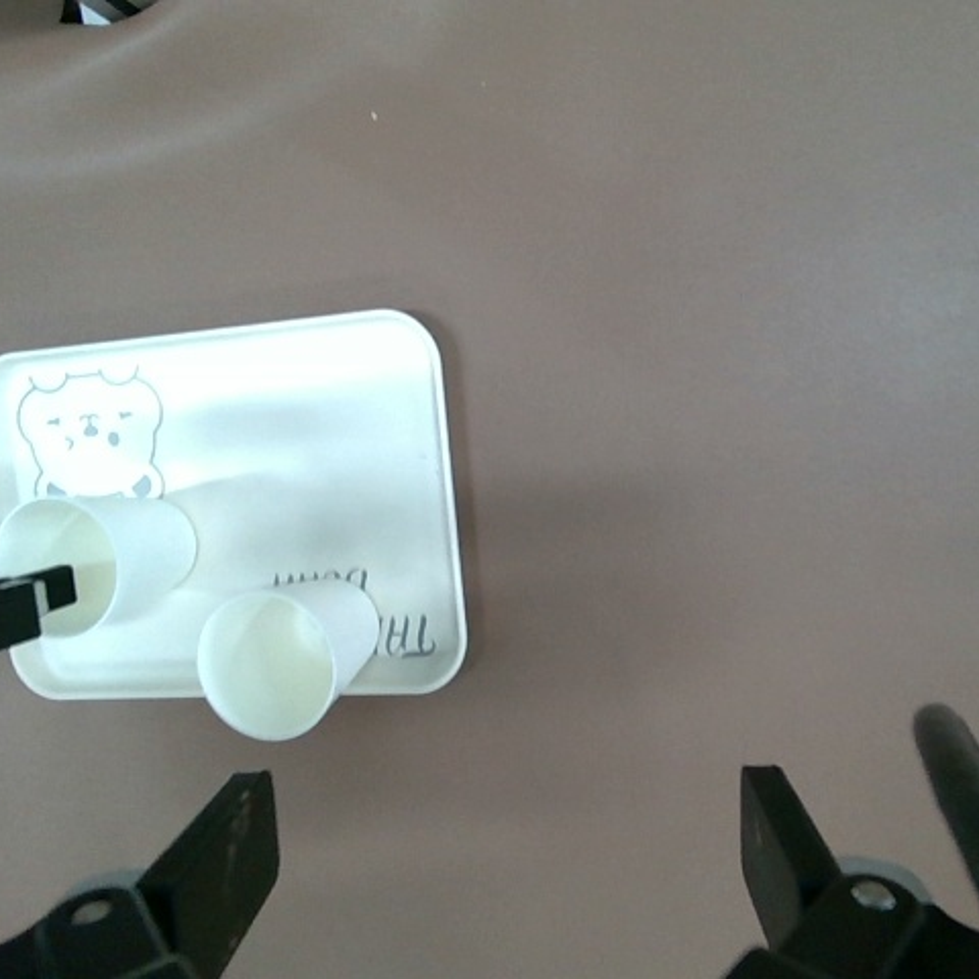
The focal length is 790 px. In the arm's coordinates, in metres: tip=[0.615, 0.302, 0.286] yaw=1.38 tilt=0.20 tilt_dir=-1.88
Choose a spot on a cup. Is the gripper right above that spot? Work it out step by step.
Cup: at (131, 549)
Spot straight below the gripper: (636, 553)
Error right in the image: about -0.281 m
Error up in the image: about 0.006 m
Image right, in the arm's axes = (cos(yaw), sin(yaw)) = (cos(1.38), sin(1.38)) = (0.190, 0.982)
Image up, in the arm's axes = (-sin(yaw), cos(yaw)) = (-0.982, 0.190)
Move = error right * image right + error up * image up = -0.281 * (0.190, 0.982) + 0.006 * (-0.982, 0.190) = (-0.059, -0.275) m
Goal = tip + move = (0.615, 0.302) + (-0.059, -0.275) = (0.556, 0.027) m
Length of the move = sqrt((-0.059)^2 + (-0.275)^2) = 0.281 m
Lined up (within 0.02 m)? 0.281 >= 0.02, so no
